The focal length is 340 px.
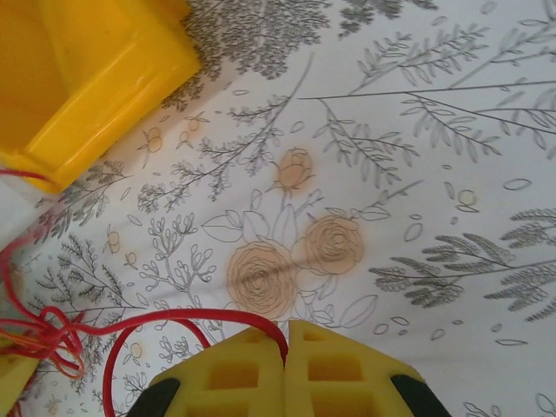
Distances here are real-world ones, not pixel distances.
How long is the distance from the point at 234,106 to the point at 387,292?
11.7 cm

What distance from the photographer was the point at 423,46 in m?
0.137

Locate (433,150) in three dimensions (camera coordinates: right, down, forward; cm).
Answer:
(6.1, -2.3, 13.3)

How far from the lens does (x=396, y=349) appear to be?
136 millimetres

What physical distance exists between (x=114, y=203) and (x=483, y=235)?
202mm

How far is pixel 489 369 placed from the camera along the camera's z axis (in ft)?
0.400

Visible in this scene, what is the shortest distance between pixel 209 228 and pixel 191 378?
120 mm

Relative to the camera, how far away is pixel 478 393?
0.123 meters

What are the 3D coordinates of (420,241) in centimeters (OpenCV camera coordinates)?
(5.6, 1.3, 13.4)

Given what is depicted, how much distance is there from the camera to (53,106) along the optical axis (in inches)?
8.30

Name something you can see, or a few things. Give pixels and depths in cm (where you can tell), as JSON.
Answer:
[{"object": "knot", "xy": [52, 334], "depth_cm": 23.2}, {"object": "single red wire", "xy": [157, 317]}]

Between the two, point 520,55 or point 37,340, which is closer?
point 520,55

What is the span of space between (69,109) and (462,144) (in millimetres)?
178

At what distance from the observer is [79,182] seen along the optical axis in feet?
0.757

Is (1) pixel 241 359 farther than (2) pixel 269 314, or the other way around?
(2) pixel 269 314

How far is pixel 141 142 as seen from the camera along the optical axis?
0.675 feet

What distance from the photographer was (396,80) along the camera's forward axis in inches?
5.54
